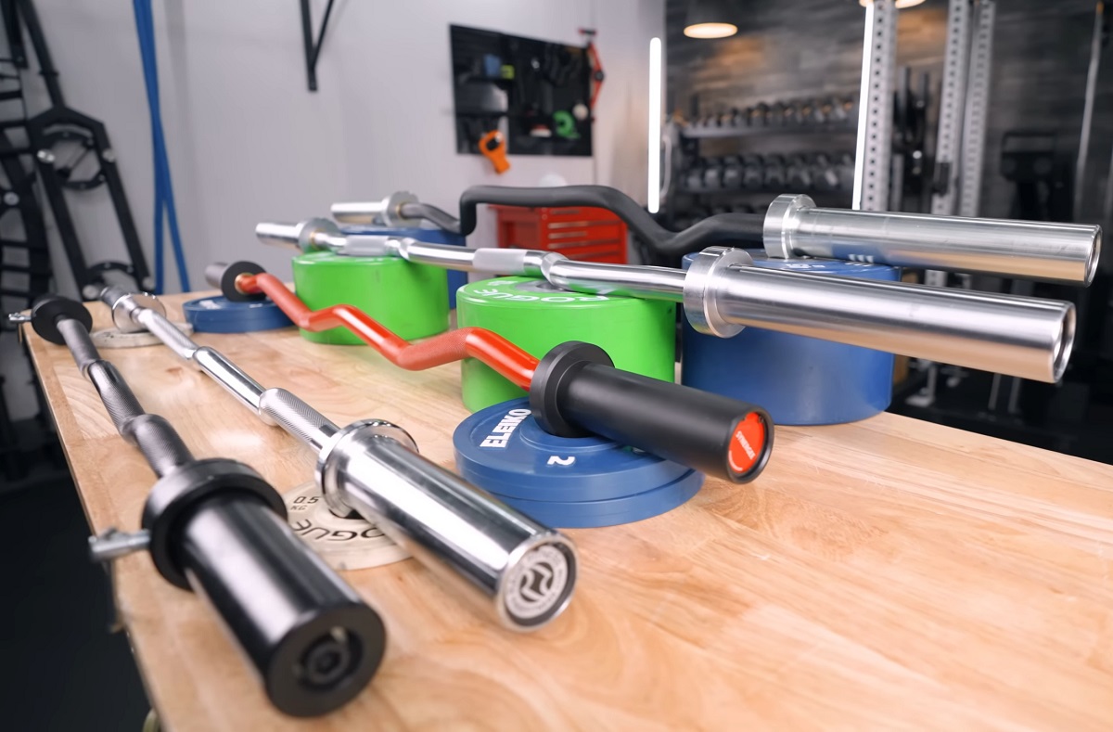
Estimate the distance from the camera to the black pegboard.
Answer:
Close to 461 cm.
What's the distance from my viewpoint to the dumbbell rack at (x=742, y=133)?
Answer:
The camera is 448 cm from the dumbbell rack at (x=742, y=133).
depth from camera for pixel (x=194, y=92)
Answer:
346 cm from the camera.
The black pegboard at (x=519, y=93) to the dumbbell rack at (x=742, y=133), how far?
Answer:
Approximately 119 cm.
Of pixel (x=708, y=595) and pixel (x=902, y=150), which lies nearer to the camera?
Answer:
That would be pixel (x=708, y=595).
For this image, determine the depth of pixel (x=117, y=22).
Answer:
321 cm or so.
